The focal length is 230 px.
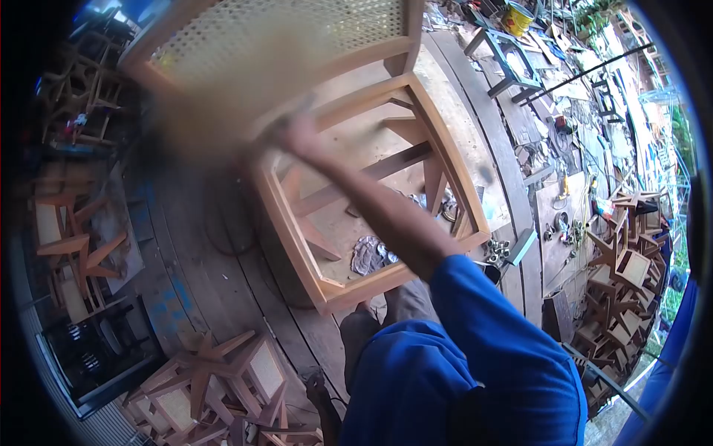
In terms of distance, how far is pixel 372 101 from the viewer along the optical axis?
49.2 cm

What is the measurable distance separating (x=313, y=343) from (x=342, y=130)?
55.13 inches

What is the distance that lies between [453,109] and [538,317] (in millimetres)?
1999

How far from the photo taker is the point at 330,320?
143.9 cm

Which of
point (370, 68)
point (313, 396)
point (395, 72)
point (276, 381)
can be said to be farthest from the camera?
point (276, 381)

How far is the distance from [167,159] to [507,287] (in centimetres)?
293.1

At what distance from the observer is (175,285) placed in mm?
1562

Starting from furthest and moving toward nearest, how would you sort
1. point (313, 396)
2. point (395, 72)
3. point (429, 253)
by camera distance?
point (313, 396), point (395, 72), point (429, 253)

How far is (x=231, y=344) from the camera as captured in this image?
141.5cm

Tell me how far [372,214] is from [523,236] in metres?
1.62

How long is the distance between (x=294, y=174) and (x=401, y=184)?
1.547ft

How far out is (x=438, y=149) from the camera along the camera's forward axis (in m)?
0.51

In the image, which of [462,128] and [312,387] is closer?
[312,387]

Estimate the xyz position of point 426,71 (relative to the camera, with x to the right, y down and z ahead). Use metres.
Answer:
(0.343, -0.775, 0.899)

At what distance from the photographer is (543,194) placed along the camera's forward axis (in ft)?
4.85

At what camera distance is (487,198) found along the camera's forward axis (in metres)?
0.95

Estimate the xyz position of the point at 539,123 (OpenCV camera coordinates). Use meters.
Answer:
(1.695, -0.970, 1.450)

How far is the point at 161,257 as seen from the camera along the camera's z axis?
1570 mm

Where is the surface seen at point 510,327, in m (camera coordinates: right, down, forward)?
(0.150, 0.097, 0.169)

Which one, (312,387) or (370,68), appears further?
(370,68)

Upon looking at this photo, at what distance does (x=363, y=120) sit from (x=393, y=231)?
2.622ft

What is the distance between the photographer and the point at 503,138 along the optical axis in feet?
4.30

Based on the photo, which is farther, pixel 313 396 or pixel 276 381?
pixel 276 381
